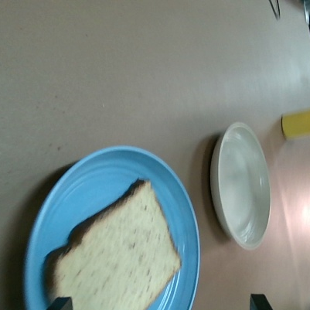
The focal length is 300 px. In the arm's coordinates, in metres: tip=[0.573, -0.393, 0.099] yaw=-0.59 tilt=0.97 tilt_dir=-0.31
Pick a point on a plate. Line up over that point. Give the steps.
Plate: at (88, 186)
Going straight down, the gripper lands at: (63, 286)
Offset right in the image ~ 0.025 m
Offset up in the image ~ 0.077 m
Image right, in the arm's axes = (cos(yaw), sin(yaw)) = (cos(-0.59), sin(-0.59)) = (0.831, -0.556)
Image up, in the arm's axes = (-sin(yaw), cos(yaw)) = (0.556, 0.831)
Move = offset right * image right + offset up * image up = 0.025 * (0.831, -0.556) + 0.077 * (0.556, 0.831) = (0.064, 0.050) m
New position = tip + move = (0.573, -0.393) + (0.064, 0.050) = (0.637, -0.343) m
Distance to move = sqrt(0.064**2 + 0.050**2) = 0.081 m
Already lined up (within 0.02 m)? 0.081 >= 0.02, so no
